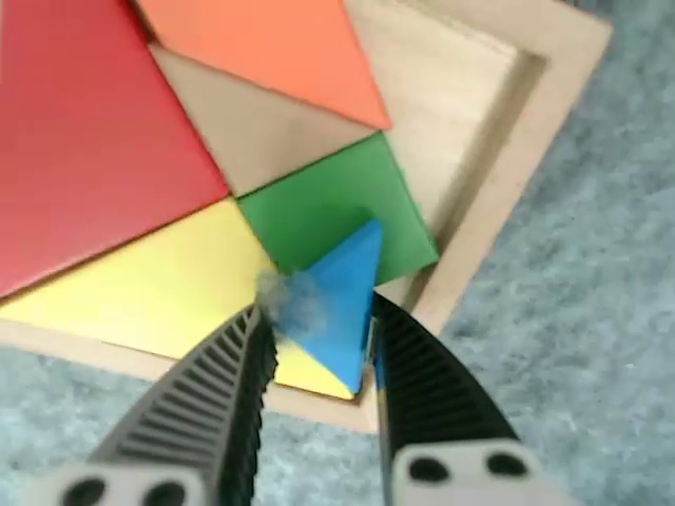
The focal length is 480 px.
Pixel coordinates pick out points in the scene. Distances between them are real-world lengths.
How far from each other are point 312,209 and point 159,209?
0.108 ft

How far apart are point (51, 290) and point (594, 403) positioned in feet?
0.512

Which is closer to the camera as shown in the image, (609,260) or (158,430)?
(158,430)

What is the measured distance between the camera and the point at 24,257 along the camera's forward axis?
0.349 ft

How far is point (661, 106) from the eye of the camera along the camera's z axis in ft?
0.332

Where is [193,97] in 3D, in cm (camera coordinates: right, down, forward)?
(-2.6, -2.9, 9.3)

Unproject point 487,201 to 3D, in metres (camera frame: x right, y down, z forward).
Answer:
(0.036, -0.010, 0.109)

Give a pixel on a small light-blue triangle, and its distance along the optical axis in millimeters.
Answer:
(340, 293), 105 millimeters

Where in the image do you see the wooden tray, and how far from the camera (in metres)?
[505, 158], 0.104 metres

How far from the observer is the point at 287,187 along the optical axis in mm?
102

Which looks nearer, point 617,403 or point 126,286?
point 126,286

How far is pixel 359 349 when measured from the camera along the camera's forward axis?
114 millimetres

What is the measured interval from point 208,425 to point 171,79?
6.5 centimetres

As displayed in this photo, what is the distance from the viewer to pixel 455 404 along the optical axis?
0.090 meters

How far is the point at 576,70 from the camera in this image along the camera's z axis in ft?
0.314

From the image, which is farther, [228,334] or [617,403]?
[617,403]

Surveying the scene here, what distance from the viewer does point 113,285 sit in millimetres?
112

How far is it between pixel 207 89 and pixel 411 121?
42 millimetres

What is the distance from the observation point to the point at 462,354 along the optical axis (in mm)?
135
